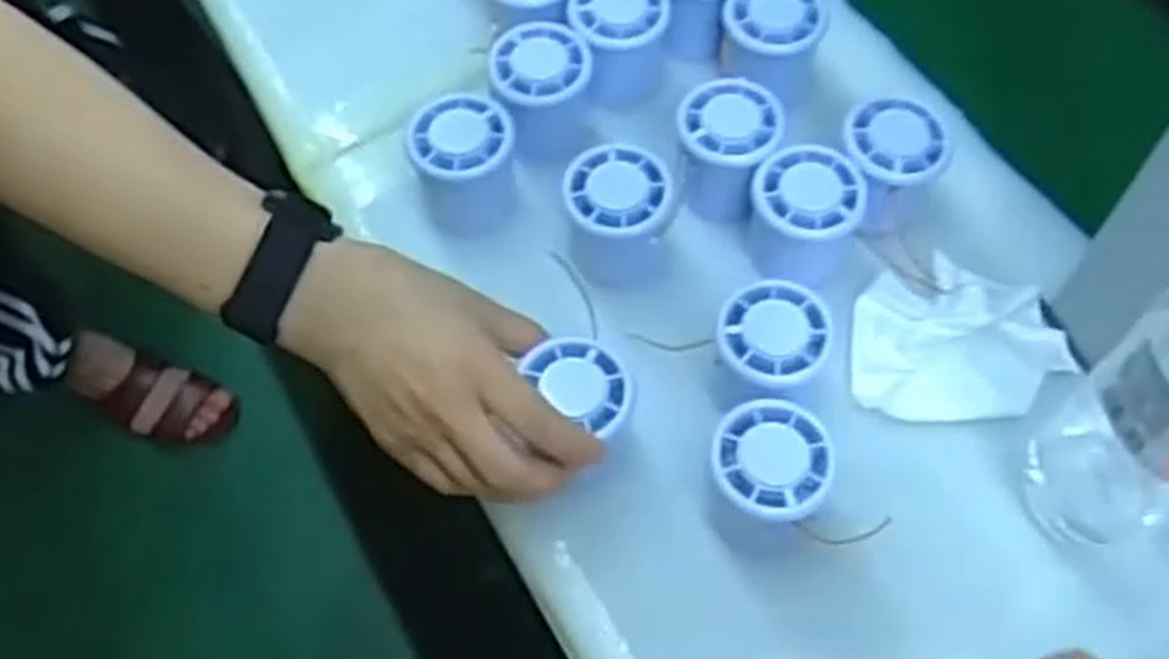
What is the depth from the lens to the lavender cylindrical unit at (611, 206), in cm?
57.6
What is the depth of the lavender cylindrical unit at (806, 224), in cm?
57.4
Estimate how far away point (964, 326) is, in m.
0.552
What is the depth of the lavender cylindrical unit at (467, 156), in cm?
60.3
